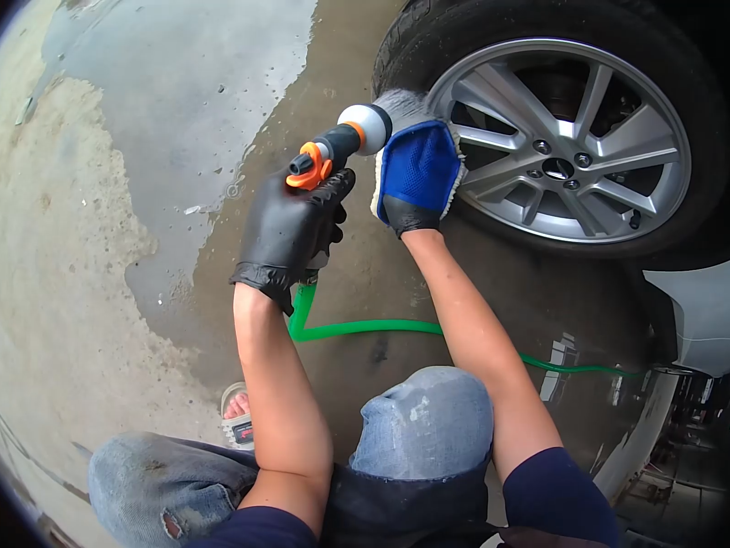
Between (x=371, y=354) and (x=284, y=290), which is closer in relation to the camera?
(x=284, y=290)

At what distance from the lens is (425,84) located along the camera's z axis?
0.996 ft

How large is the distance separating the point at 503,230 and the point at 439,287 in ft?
1.11

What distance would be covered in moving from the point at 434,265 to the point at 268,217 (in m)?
0.27

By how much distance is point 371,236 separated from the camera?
588mm

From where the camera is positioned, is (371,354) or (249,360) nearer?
(249,360)

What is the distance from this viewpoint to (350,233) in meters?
0.58

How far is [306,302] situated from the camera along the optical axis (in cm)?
31.7

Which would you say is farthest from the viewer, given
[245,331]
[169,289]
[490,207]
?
[490,207]

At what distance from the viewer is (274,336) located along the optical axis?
8.85 inches

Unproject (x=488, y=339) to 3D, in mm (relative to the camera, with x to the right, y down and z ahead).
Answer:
(163, 89, 341)

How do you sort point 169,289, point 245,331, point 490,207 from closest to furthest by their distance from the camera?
point 245,331 → point 169,289 → point 490,207

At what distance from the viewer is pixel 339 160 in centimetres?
23.1

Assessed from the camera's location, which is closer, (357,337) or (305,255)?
(305,255)

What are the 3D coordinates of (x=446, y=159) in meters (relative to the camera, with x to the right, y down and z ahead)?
(0.128, -0.178, 0.401)

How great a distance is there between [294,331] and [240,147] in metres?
0.39

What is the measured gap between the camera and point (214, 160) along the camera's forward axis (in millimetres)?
482

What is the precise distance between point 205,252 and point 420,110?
460 mm

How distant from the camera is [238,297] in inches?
8.21

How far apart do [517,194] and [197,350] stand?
2.392 ft

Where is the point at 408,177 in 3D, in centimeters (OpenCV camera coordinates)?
(6.7, -14.9, 41.6)

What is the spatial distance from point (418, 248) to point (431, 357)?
318 mm

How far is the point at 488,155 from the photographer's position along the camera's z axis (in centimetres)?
53.0
